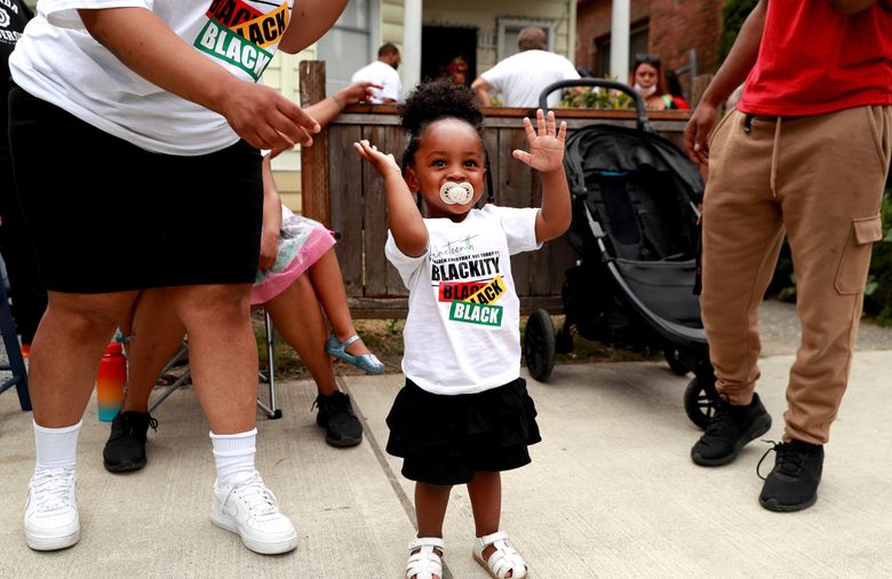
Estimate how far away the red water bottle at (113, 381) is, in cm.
304.7
